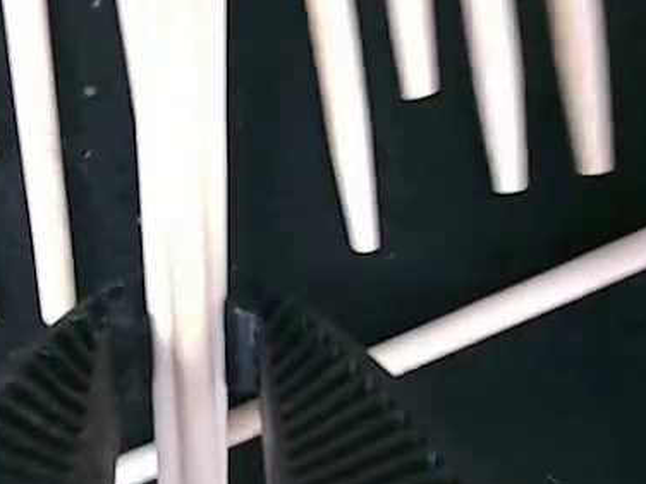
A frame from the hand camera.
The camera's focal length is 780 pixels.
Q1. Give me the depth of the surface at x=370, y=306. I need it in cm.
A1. approx. 14.3 centimeters

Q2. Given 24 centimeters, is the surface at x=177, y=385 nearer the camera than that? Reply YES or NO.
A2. YES

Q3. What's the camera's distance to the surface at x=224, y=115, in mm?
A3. approx. 122 millimeters

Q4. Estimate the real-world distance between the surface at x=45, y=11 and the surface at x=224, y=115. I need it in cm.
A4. approx. 3.1 centimeters

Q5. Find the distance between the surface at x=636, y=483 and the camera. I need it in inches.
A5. approx. 6.7 inches

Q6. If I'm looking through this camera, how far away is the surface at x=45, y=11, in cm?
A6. approx. 11.2 centimeters

